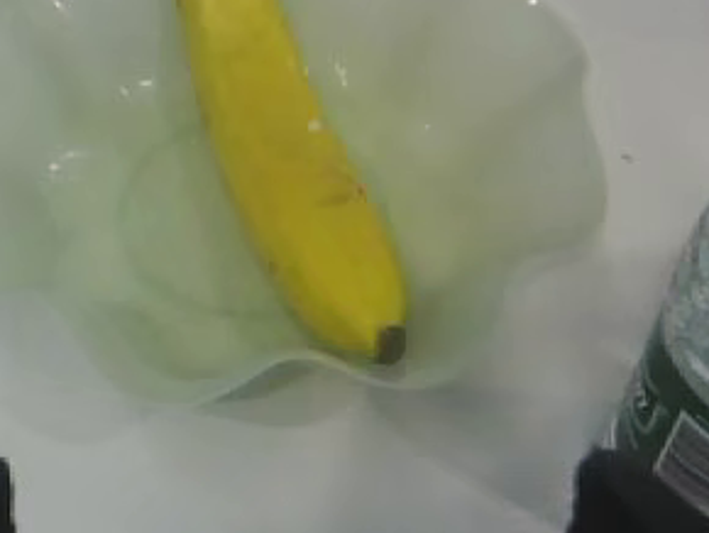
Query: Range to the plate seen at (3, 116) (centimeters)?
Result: 39.0 centimeters
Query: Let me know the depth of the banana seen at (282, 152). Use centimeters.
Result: 37.8 centimeters
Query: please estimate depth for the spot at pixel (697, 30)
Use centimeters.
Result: 48.1 centimeters
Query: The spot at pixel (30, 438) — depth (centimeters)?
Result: 35.2 centimeters
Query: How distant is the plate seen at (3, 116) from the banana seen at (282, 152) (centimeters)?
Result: 9.5 centimeters
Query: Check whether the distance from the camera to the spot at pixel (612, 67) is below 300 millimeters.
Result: nope
